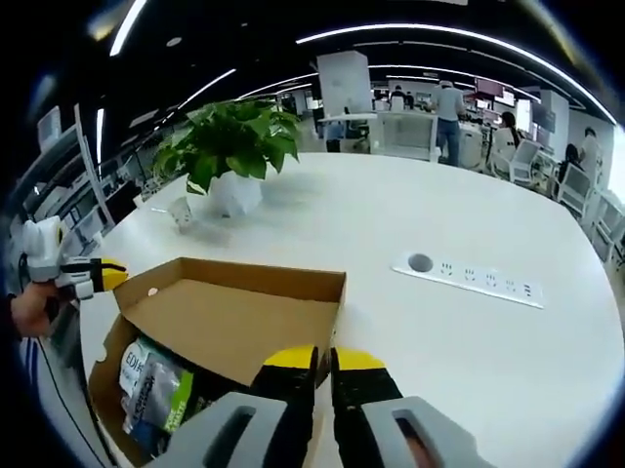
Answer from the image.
> Quick one: the open cardboard shoe box at pixel <229, 317> nearer the lens than the spot at <444, 185>? Return a boolean.
True
> How do the spot at <430, 335> and the spot at <359, 132> compare, which is closer to the camera?
The spot at <430, 335>
> Is the white table at pixel <469, 331> more remote from the camera than the spot at <203, 215>? Return a boolean.
False
> depth of the spot at <322, 208>
47.6 centimeters
